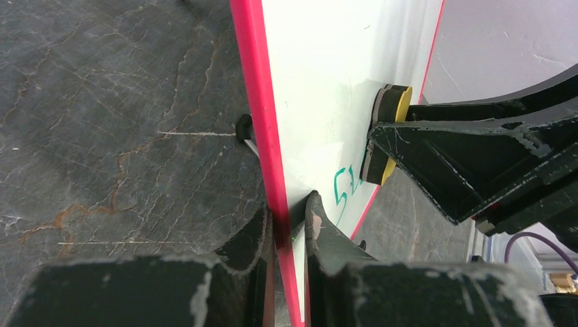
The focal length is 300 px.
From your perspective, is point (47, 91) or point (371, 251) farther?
point (371, 251)

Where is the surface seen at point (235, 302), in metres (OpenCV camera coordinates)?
(-0.010, 0.023, 0.049)

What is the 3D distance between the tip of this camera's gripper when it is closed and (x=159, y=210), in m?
0.103

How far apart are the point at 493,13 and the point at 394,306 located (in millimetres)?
539

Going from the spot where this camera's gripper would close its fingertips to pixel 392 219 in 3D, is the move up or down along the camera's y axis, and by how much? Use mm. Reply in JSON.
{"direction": "down", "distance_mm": 48}

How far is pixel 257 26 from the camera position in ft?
0.240

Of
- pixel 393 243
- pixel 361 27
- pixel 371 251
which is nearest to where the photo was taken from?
pixel 361 27

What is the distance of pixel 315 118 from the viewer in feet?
0.395

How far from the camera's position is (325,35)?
0.108m

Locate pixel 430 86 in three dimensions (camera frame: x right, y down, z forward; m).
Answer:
(0.250, -0.143, 0.535)

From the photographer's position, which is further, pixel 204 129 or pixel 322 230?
pixel 204 129

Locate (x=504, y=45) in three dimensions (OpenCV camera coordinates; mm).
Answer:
(321, -182, 444)

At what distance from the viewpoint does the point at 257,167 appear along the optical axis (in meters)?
0.258

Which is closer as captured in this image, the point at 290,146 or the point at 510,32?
the point at 290,146

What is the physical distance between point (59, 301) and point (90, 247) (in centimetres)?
17.1

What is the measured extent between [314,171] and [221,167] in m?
0.121

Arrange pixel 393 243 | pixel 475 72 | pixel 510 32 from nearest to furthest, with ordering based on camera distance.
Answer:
1. pixel 393 243
2. pixel 510 32
3. pixel 475 72

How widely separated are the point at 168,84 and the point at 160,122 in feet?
0.111

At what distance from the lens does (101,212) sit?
0.178 meters

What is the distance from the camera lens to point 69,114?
0.181 m

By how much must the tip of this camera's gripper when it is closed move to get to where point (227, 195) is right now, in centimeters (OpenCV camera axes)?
(-5.0, 0.6, 8.3)

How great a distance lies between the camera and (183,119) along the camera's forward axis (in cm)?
22.5

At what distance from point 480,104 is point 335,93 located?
12.3cm

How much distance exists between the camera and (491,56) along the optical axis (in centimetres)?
46.2

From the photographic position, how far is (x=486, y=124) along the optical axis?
0.162 meters

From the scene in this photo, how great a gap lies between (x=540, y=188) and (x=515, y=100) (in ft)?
0.193

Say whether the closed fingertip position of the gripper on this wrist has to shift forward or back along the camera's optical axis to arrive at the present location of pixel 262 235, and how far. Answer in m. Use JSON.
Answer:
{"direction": "back", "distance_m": 0.056}
